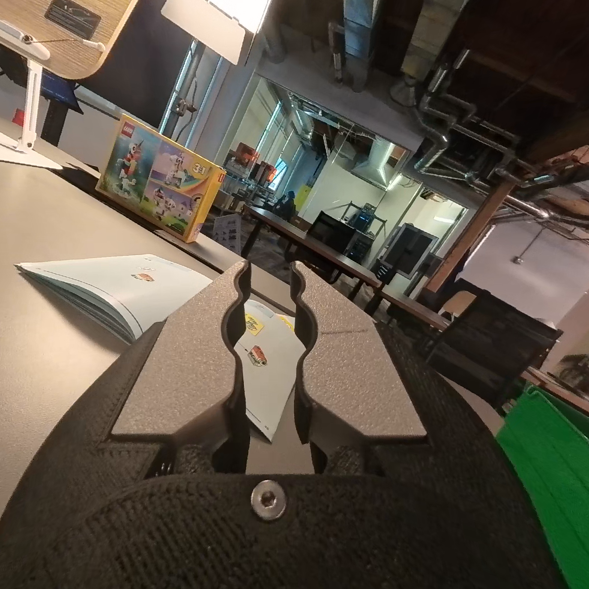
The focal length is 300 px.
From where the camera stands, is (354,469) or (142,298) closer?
(354,469)

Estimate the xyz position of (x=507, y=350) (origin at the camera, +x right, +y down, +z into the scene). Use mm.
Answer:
(1208, 326, 1847)

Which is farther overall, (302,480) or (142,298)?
(142,298)

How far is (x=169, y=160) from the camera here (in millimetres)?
495

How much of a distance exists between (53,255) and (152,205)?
0.895 feet

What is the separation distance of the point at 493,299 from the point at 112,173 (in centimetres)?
192.7

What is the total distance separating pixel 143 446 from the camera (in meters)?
0.060

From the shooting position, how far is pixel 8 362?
0.512 ft

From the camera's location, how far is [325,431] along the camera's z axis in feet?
0.233

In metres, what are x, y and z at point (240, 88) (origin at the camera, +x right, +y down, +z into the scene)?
(-0.904, -3.340, 4.819)

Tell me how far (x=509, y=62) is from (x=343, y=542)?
14.888 ft

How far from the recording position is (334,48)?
3911 millimetres

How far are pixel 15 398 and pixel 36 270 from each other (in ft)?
0.425

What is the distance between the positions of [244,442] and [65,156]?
76.1cm

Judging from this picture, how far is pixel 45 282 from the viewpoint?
0.228 metres

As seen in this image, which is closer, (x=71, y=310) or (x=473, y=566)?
(x=473, y=566)

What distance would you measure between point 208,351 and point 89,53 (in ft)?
1.832

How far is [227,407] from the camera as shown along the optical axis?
6.9 centimetres

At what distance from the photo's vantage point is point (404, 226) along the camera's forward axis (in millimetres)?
2103

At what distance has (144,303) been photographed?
0.249 m

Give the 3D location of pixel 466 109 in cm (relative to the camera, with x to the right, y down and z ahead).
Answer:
(228.2, -247.9, 423.4)

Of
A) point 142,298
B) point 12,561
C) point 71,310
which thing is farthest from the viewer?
point 142,298

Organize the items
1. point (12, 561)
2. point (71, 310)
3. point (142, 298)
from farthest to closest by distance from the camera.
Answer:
point (142, 298) > point (71, 310) > point (12, 561)
